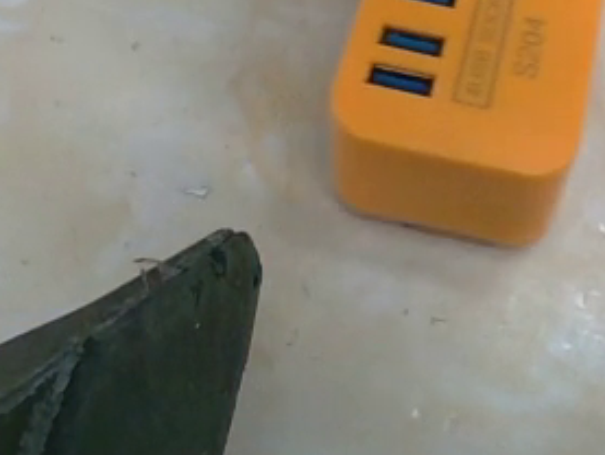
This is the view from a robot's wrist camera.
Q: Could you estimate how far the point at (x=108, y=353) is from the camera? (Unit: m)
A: 0.106 meters
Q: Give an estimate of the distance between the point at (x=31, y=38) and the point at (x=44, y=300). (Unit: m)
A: 0.063 meters
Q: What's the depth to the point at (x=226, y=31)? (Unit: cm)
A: 22.8 centimeters
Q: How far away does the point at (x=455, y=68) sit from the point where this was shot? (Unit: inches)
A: 7.1 inches
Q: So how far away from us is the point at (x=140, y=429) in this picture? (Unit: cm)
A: 11.5 centimeters
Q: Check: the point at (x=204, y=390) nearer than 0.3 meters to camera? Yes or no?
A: Yes
